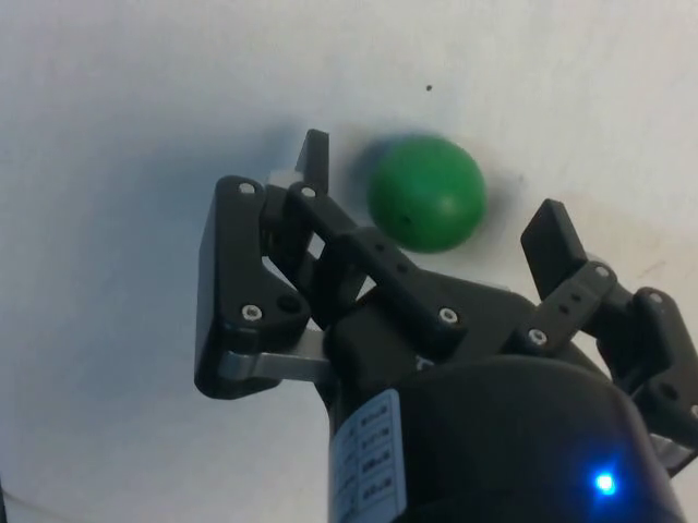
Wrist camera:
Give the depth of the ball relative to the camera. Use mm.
233 millimeters
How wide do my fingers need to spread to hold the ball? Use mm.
44 millimeters
